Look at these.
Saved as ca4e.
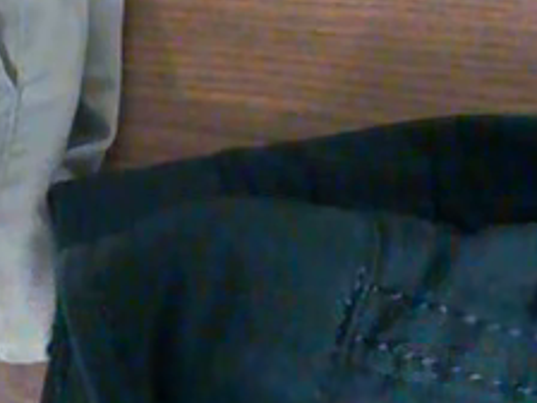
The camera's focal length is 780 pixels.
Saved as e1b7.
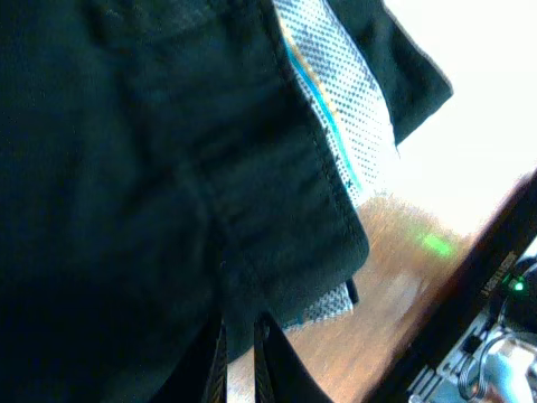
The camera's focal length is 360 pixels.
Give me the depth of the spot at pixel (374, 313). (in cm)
27.0
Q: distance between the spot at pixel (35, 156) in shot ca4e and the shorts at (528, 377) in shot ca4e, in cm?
12.5
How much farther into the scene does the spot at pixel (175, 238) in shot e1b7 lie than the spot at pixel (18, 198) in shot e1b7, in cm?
3.0
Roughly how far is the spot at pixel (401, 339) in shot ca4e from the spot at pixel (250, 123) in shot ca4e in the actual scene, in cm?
7.0
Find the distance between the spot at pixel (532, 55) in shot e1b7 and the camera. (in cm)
26.1
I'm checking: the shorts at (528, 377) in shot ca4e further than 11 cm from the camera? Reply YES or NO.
YES.
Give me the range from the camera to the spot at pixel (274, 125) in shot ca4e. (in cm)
21.4
